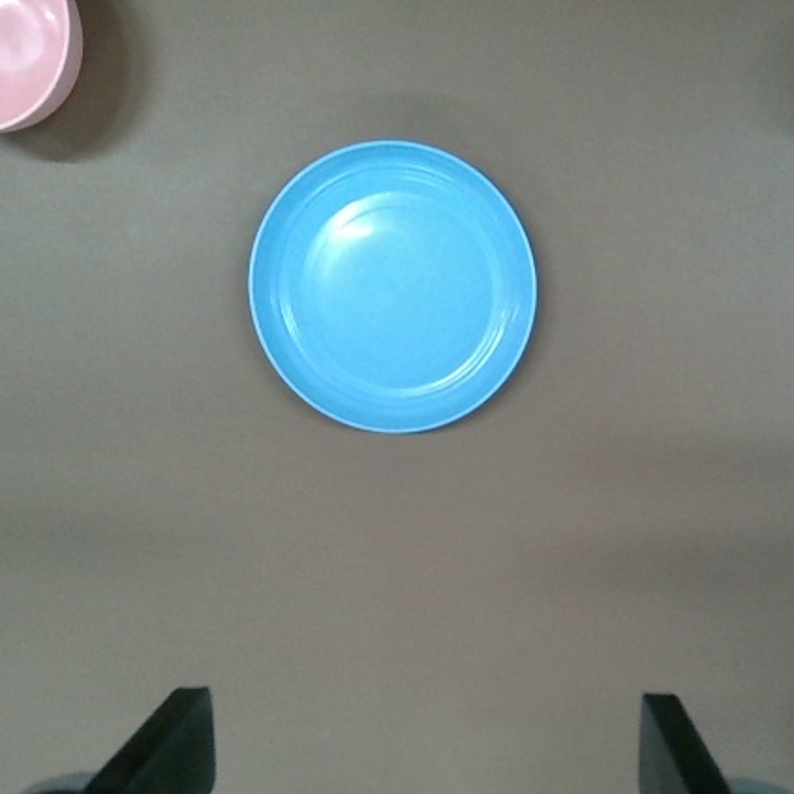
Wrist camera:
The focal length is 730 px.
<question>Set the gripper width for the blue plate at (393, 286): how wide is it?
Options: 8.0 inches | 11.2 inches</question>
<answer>8.0 inches</answer>
